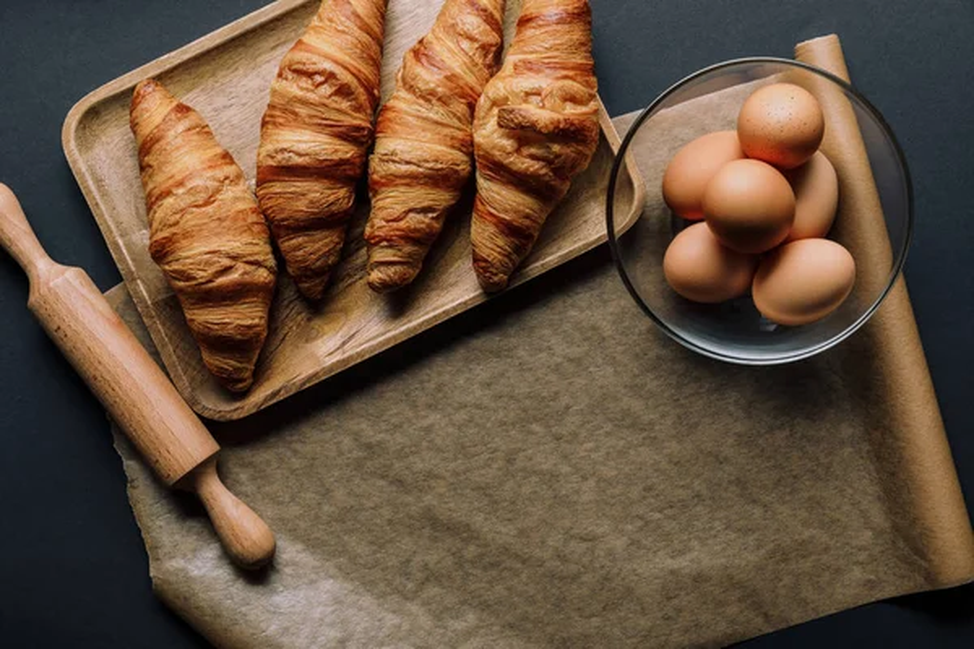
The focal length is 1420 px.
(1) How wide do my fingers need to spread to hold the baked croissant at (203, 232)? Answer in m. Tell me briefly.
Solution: The baked croissant at (203, 232) measures 0.065 metres across.
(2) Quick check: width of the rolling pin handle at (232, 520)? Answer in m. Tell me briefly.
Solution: To grasp the rolling pin handle at (232, 520), the gripper must open about 0.023 metres.
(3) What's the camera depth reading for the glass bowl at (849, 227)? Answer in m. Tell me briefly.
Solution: From the viewpoint of this photo, the glass bowl at (849, 227) is 0.808 metres away.
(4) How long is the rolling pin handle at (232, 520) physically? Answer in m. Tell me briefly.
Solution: The overall length of the rolling pin handle at (232, 520) works out to 0.069 metres.
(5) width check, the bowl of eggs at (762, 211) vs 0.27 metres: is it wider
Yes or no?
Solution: no
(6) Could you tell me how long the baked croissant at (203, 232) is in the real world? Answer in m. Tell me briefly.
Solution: Measured along its longest side, the baked croissant at (203, 232) is about 0.180 metres.
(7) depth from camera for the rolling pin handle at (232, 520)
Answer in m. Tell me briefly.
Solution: From the viewpoint of this photo, the rolling pin handle at (232, 520) is 0.828 metres away.
